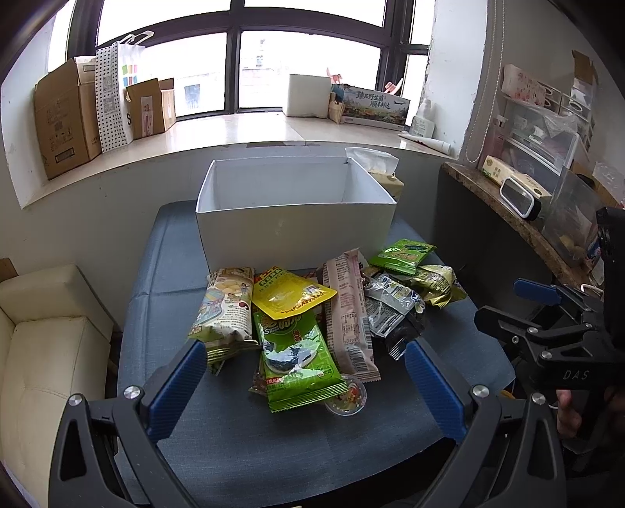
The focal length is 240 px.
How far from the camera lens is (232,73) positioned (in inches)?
27.80

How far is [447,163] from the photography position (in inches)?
24.86

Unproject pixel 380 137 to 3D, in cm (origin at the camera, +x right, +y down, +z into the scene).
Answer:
(23.0, -42.5, 65.7)

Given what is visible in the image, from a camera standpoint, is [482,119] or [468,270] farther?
[468,270]

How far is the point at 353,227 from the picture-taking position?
349mm

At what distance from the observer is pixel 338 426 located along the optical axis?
22.4 centimetres

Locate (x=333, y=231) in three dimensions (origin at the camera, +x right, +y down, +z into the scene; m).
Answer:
(0.035, -0.057, 0.345)

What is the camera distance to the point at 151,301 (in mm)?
311

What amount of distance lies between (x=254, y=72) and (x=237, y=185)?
746 mm

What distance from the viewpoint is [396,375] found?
0.891 feet

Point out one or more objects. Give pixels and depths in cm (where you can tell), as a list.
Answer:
- cream sofa (43, 340)
- blue table (242, 438): 20.4 cm
- long pink packet (348, 313): 27.2 cm
- green seaweed pack (297, 356): 24.5 cm
- empty white box (293, 227): 32.4 cm
- yellow pouch (289, 293): 29.9 cm

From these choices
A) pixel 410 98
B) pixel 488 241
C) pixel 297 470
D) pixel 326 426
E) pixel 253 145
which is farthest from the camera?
pixel 488 241

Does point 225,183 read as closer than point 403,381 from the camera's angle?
No

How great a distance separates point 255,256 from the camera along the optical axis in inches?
13.66

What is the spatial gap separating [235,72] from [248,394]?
1096mm

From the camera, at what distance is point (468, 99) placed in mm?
512

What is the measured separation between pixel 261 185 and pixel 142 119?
58.9 centimetres

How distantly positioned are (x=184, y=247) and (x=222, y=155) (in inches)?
9.45
